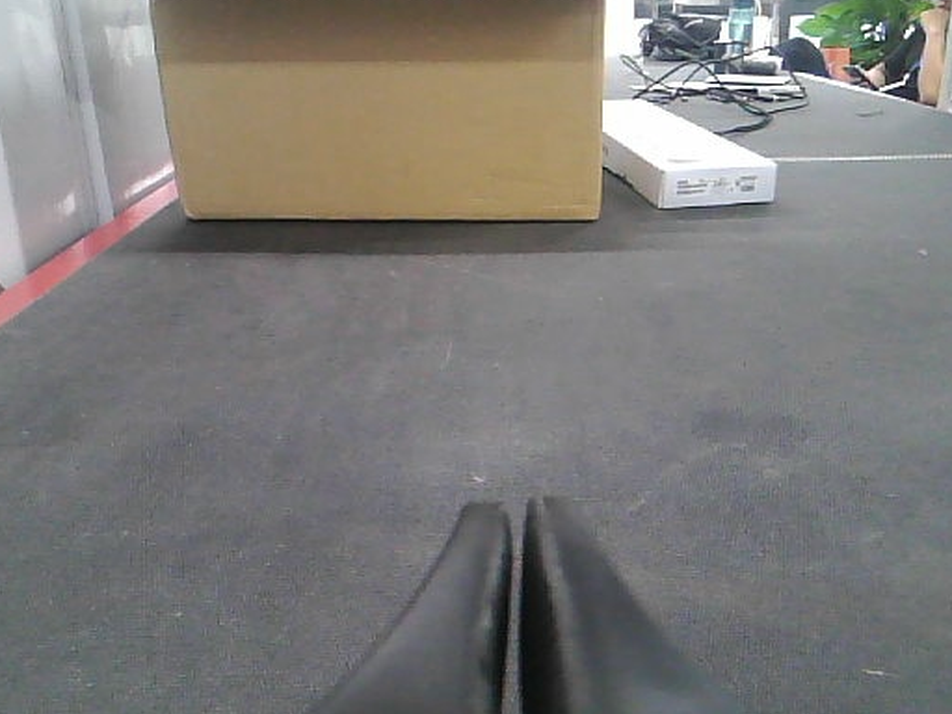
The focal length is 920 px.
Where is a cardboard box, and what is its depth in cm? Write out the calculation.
Position in the image: (326, 97)
Edges: (164, 98), (599, 98)
Size in pixels = 599 - 164 = 435 px
Actual size ~ 44.3 cm
Depth = focal length * actual size / size in pixels = 920 * 44.3 / 435 = 93.7 cm
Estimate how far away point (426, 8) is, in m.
0.896
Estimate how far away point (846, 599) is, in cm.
39.4
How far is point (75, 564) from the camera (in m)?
0.421
